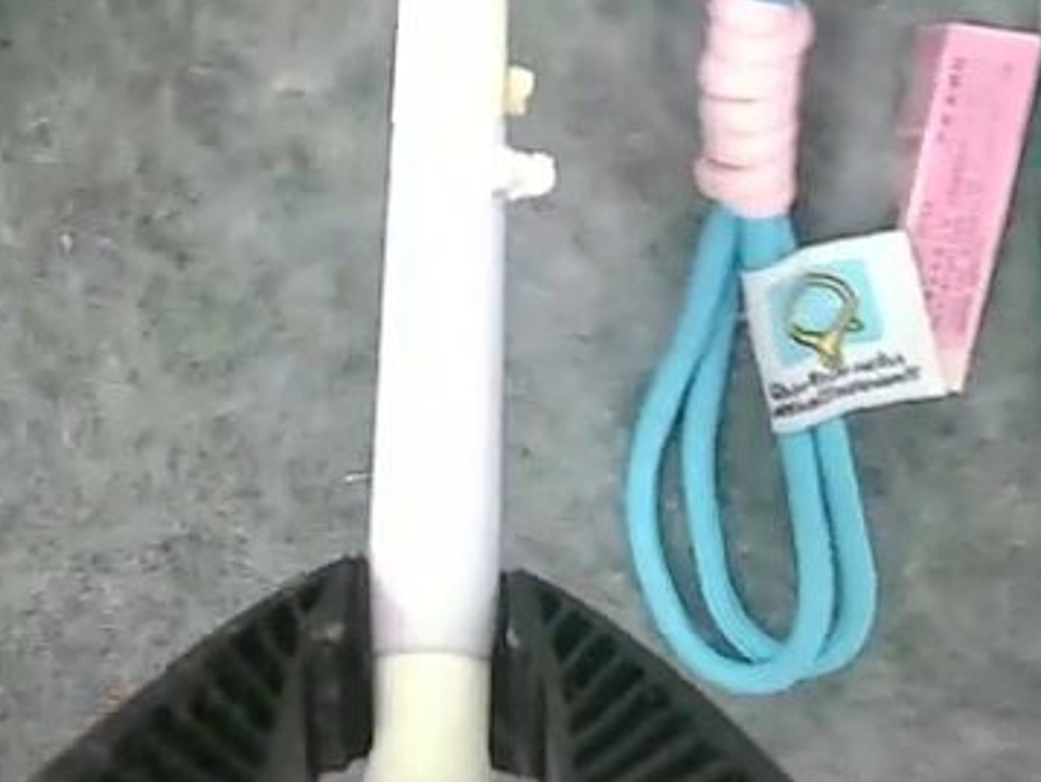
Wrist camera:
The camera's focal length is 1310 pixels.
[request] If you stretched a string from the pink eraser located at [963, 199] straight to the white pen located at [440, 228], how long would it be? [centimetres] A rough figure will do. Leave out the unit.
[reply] 11
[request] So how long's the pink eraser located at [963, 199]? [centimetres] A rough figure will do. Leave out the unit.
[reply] 5
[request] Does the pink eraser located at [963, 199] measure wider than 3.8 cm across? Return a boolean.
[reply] false
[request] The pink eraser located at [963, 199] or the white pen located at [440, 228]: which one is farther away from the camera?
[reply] pink eraser
